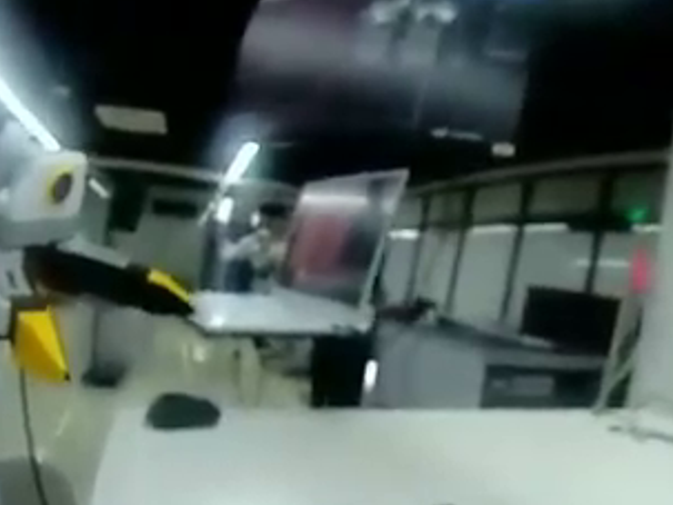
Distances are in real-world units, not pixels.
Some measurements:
Question: How far is the spot at pixel (523, 234) away from the spot at pixel (189, 501)?
Answer: 14.9 feet

Question: What's the camera's distance to the spot at pixel (189, 501)?
Answer: 1.2 feet

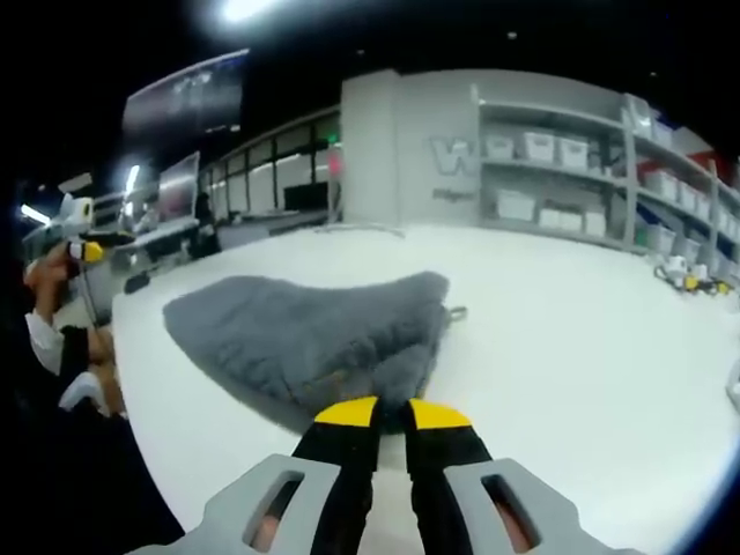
Question: How far is the spot at pixel (253, 359) away from the spot at pixel (304, 149)?
Answer: 14.3 feet

Question: What's the camera's distance to the spot at pixel (376, 116)?
Answer: 7.8 feet

